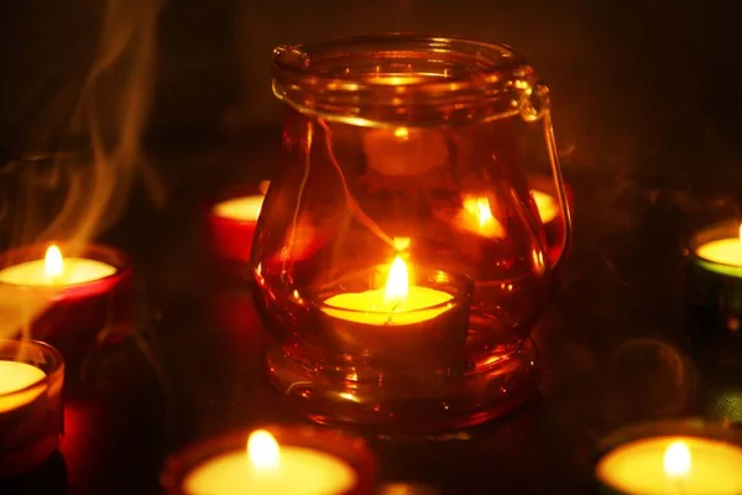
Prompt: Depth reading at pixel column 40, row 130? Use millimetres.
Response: 706 mm.

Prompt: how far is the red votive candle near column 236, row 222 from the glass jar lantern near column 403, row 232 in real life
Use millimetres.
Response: 84 mm.

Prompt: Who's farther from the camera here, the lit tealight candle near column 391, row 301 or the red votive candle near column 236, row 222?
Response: The red votive candle.

